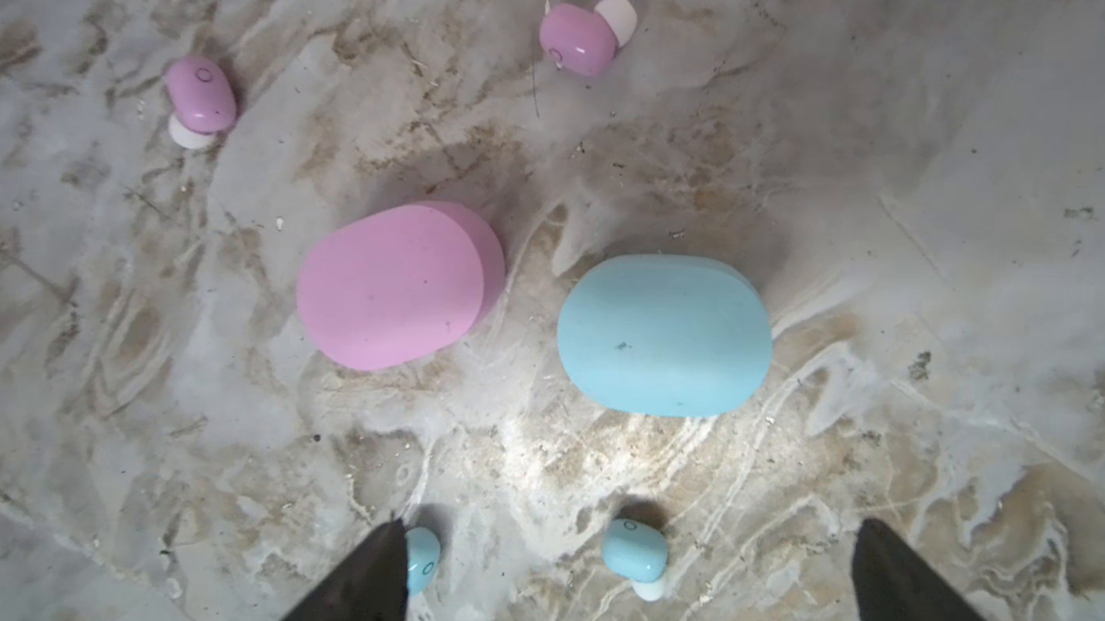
width of the pale blue charging case seen at (x=667, y=338) in scene ... 6 cm.
